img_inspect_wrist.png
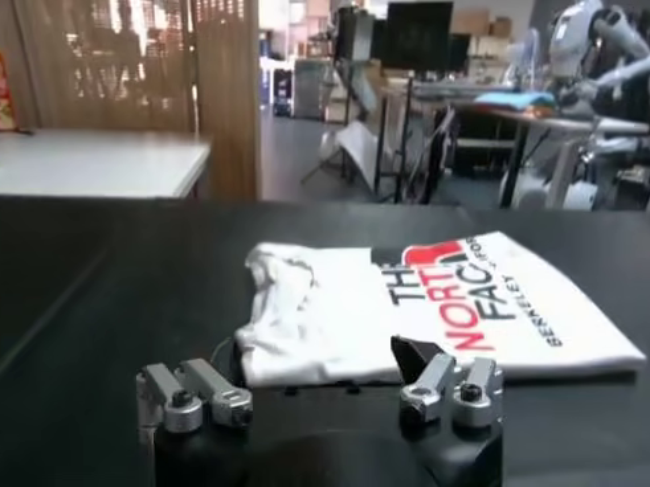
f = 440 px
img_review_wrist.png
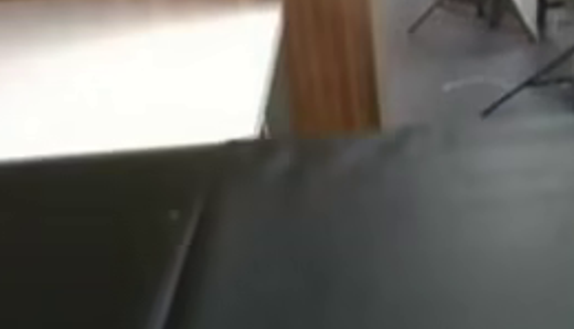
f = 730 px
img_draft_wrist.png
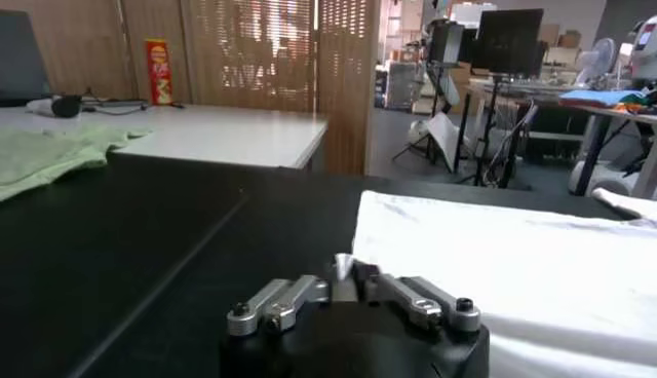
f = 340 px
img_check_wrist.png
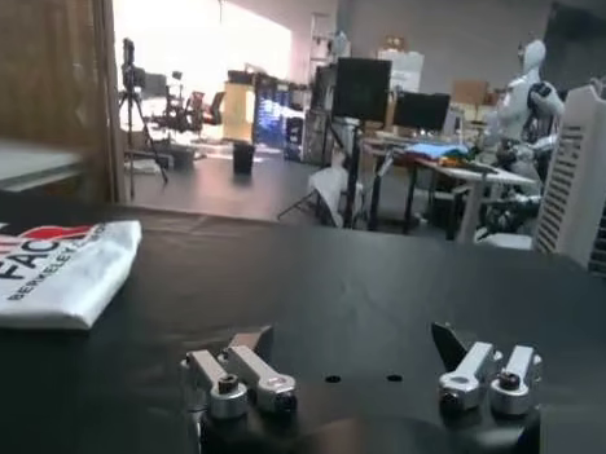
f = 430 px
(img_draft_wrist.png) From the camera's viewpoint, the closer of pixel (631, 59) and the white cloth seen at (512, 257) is the white cloth seen at (512, 257).
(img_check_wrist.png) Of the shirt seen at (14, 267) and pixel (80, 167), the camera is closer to the shirt seen at (14, 267).
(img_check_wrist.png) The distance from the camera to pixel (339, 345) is 419 millimetres.
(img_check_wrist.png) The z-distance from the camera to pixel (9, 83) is 1502 millimetres.
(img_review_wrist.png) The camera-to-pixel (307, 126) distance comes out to 1239 millimetres.
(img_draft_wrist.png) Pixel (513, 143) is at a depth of 2068 millimetres.
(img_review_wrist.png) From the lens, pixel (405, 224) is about 493 millimetres away.
